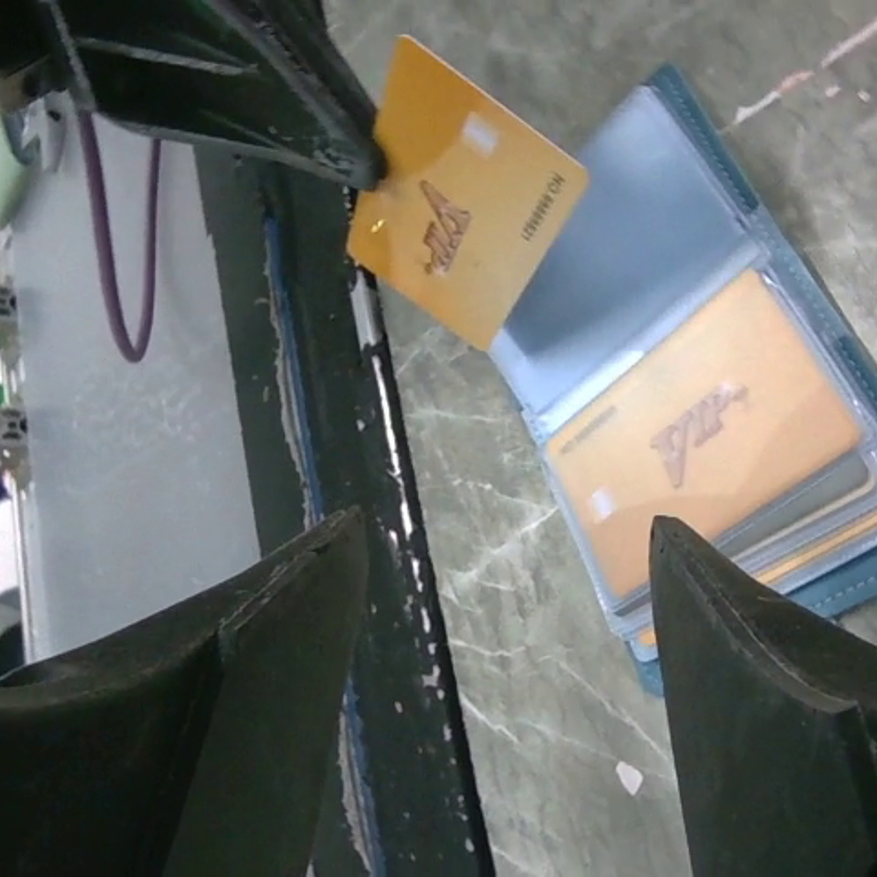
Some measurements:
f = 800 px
> does the gripper's pointing line pass within 0.025 metres of the tan card at pixel (x=457, y=223)
True or false?
true
> How far forward of the tool tip is the tan card at pixel (x=457, y=223), along the tool axis?
around 0.095 metres
